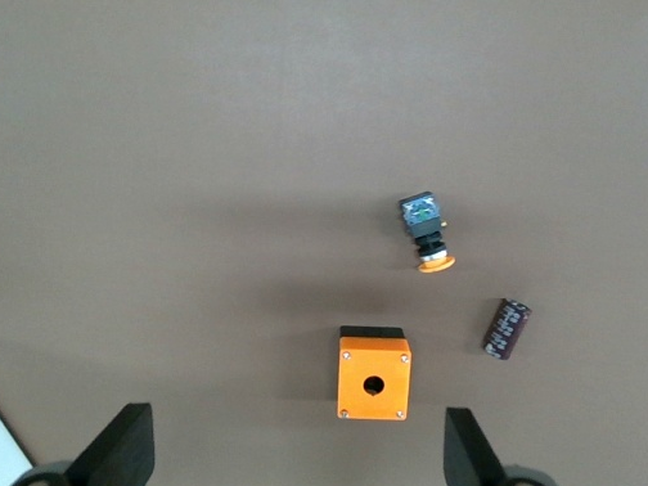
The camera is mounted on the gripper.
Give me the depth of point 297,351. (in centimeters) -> 56.7cm
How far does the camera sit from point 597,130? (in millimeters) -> 504mm
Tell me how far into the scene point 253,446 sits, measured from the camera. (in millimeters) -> 596mm
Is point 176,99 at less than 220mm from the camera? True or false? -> false
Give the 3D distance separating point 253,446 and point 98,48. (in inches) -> 18.6in
